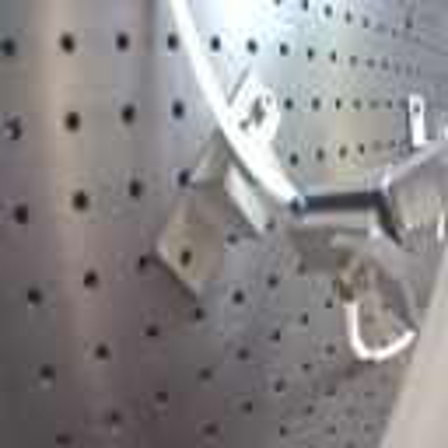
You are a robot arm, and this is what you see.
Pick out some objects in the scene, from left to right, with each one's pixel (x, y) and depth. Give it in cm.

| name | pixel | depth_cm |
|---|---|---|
| metal pegboard | [106, 120] | 15.1 |
| metal bracket | [218, 204] | 16.9 |
| metal bracket | [418, 113] | 32.1 |

